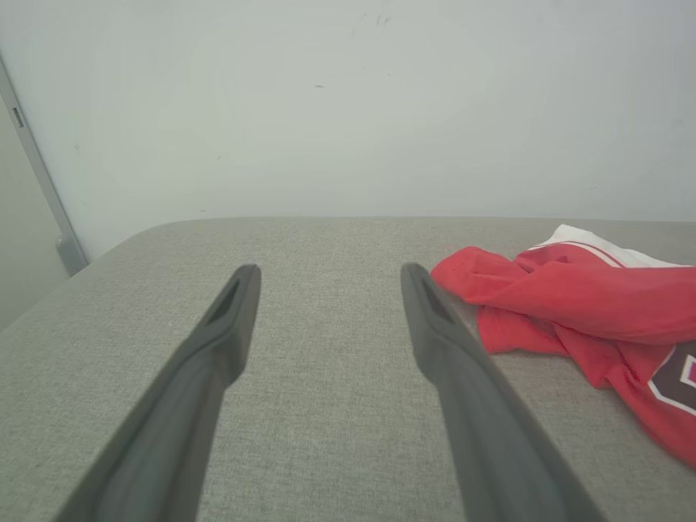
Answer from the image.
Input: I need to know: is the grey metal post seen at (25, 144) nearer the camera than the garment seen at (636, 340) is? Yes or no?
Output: no
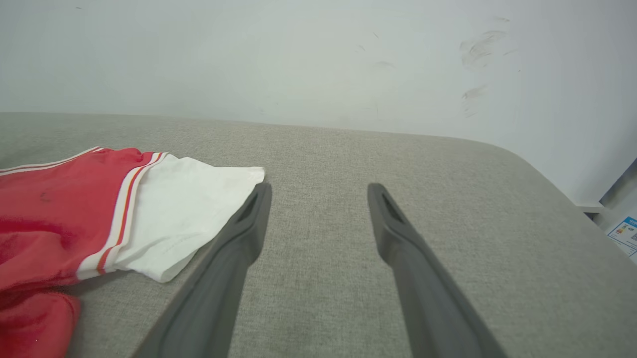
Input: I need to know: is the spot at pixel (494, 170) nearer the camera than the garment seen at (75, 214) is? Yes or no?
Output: no
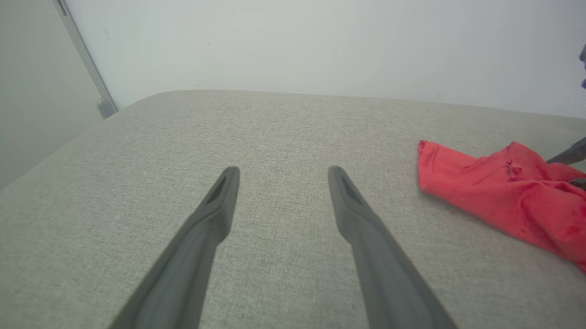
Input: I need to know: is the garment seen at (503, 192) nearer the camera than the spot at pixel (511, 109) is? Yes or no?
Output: yes
